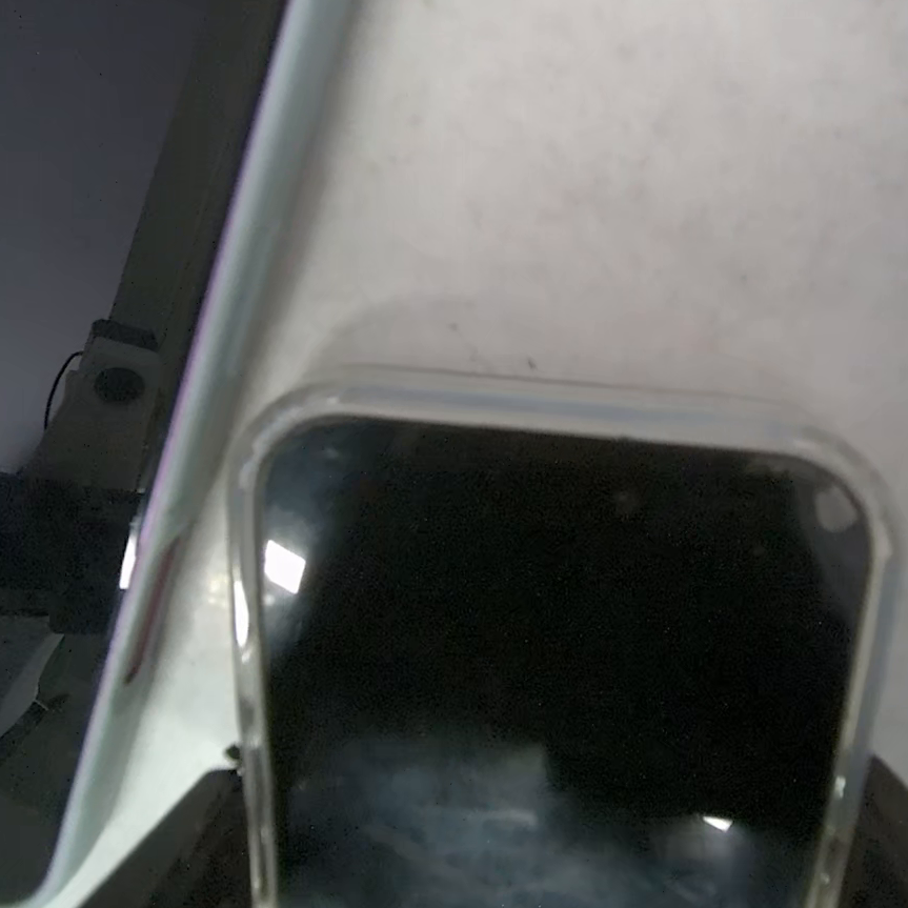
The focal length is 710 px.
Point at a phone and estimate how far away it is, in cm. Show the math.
Pixel: (569, 589)
Opposite edges: (243, 709), (871, 709)
Apparent size = 871 - 243 = 628 px
Physical size ≈ 7.2 cm
Depth = focal length * physical size / apparent size = 710 * 7.2 / 628 = 8.1 cm
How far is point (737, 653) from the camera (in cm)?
7.9
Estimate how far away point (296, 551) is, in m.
0.079
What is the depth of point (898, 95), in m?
0.079
